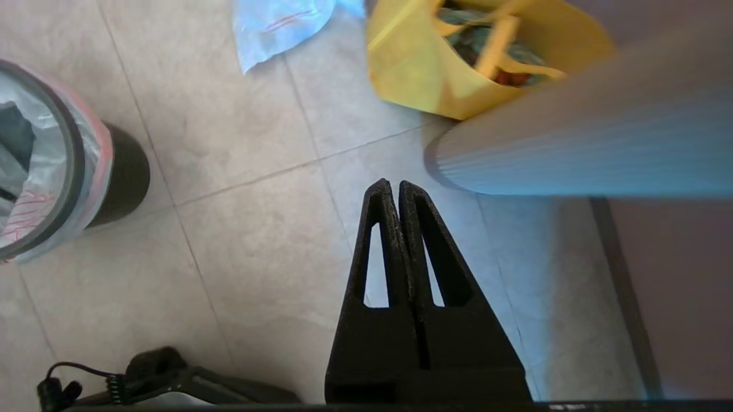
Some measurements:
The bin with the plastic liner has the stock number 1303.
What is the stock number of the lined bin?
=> Stock number 1303
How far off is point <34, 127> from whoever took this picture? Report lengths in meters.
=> 0.464 metres.
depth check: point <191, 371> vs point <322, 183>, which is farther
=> Point <322, 183>.
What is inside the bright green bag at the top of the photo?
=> The bag is yellow, not green.
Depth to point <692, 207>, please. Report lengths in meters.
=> 0.599 metres.
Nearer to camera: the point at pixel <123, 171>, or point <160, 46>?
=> The point at pixel <123, 171>.
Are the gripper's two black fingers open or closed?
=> The gripper's two fingers are closed together.
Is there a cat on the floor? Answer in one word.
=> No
